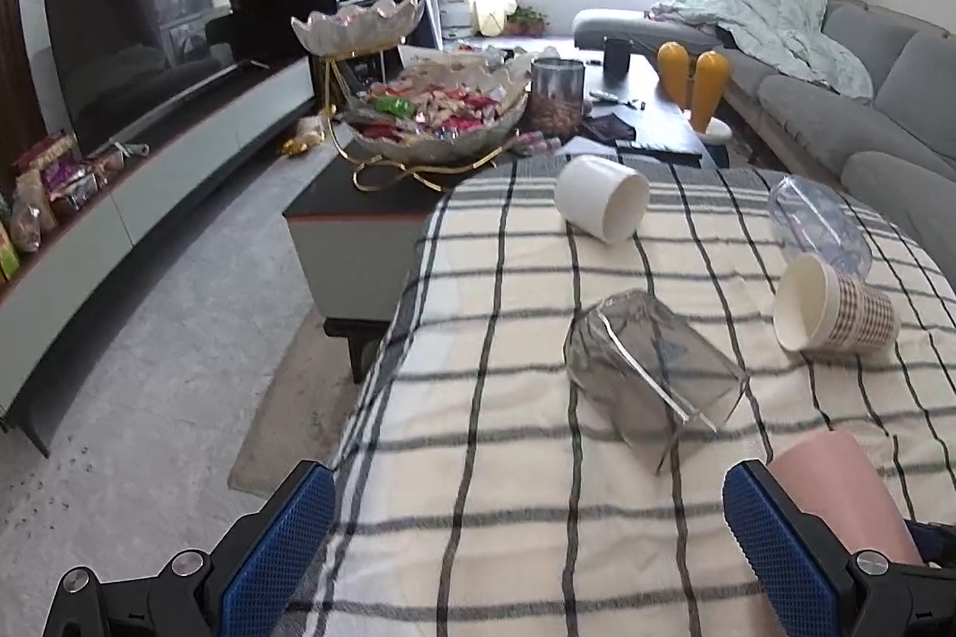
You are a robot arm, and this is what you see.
<question>From this photo, how wide is the white cup near (600, 196) (cm)? Tell me briefly.</question>
<answer>Looks like 8.4 centimeters.</answer>
<question>Tell me the distance between the camera and the white cup near (600, 196). Use cm. Tell me briefly.</question>
<answer>It's roughly 36.7 centimeters from the lens.</answer>
